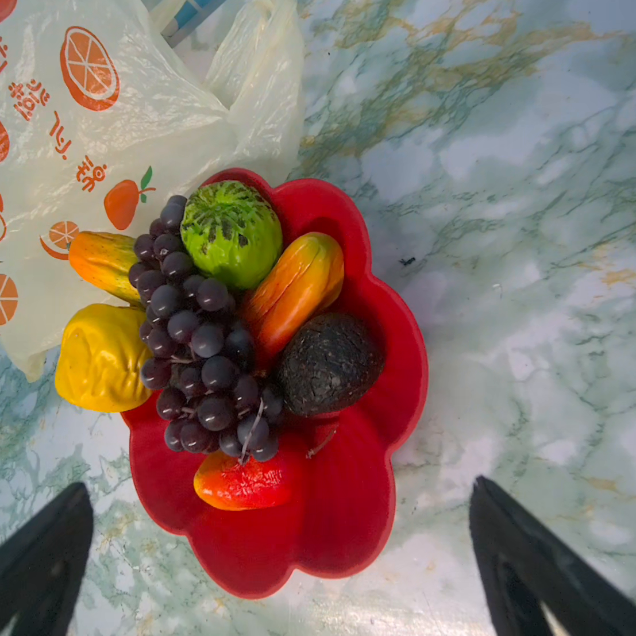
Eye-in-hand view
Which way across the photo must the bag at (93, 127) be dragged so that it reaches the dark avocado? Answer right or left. right
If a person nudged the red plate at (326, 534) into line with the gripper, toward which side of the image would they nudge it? left
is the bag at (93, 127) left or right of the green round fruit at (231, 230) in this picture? left
